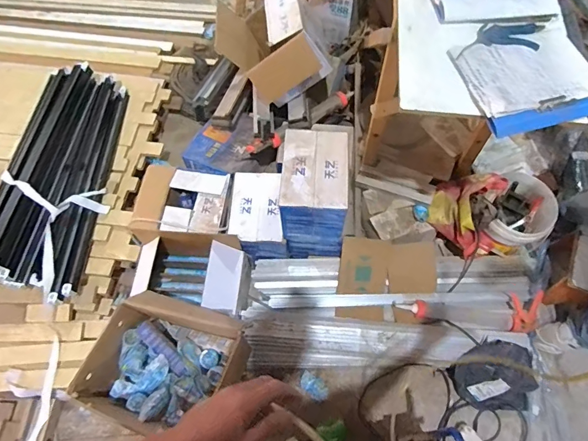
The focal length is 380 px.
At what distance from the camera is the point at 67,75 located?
183.9cm

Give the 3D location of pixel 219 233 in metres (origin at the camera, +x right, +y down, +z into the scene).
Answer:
(-0.268, 0.049, 1.430)

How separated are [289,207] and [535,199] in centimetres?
100.4

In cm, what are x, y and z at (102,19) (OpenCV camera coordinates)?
(-115.2, -120.9, 247.5)

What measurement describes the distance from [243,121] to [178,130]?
49.4 cm

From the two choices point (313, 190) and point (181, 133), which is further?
point (181, 133)

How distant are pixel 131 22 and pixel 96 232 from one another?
5.195ft

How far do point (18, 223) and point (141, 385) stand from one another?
2.711 feet

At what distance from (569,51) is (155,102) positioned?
1.663 m

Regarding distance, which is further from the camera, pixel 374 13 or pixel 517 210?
pixel 374 13

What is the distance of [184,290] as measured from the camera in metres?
1.416

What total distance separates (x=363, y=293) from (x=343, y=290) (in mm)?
79

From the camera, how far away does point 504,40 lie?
903mm

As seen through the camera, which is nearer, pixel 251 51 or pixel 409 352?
pixel 409 352

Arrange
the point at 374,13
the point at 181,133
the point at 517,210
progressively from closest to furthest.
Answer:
the point at 517,210
the point at 374,13
the point at 181,133

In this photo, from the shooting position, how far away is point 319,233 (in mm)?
1441

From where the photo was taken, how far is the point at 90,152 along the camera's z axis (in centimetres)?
168.1

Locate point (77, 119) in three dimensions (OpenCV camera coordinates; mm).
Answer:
(-909, -421, 1713)

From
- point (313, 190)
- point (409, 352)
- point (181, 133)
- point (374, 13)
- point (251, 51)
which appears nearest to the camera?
point (313, 190)

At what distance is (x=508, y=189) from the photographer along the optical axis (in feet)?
5.099

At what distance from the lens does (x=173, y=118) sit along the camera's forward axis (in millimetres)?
2084

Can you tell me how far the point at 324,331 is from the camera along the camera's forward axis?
1386 mm

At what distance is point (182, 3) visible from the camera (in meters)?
2.514
